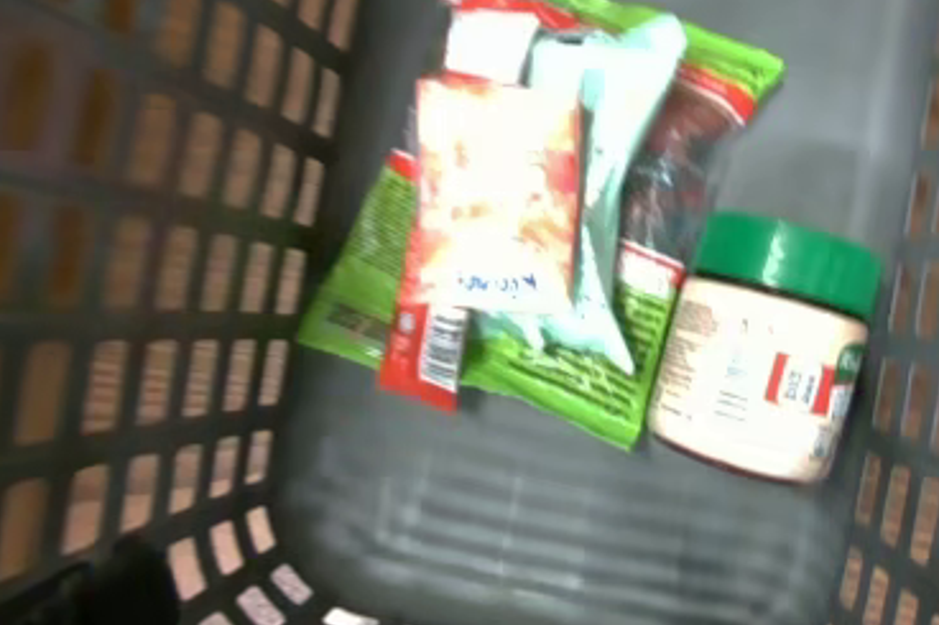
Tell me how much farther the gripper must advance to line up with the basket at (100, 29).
0.144 m.
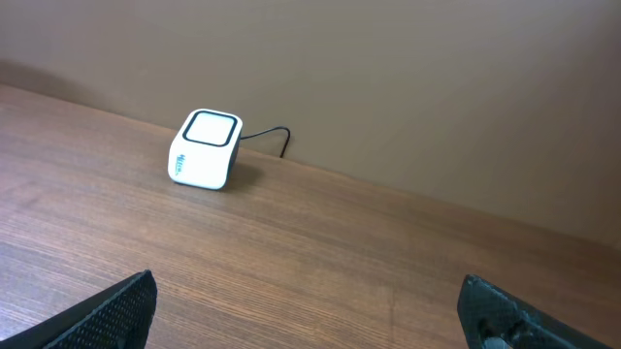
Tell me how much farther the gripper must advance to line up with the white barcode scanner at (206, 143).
0.373 m.
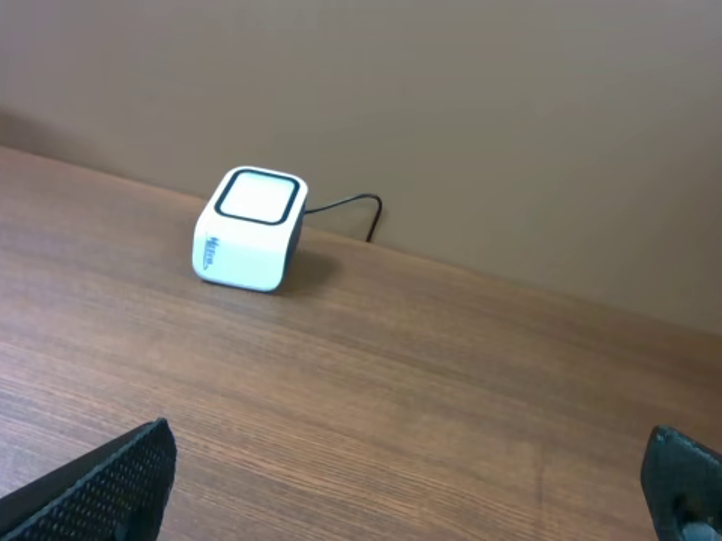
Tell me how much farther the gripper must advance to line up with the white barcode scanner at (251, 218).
0.377 m.
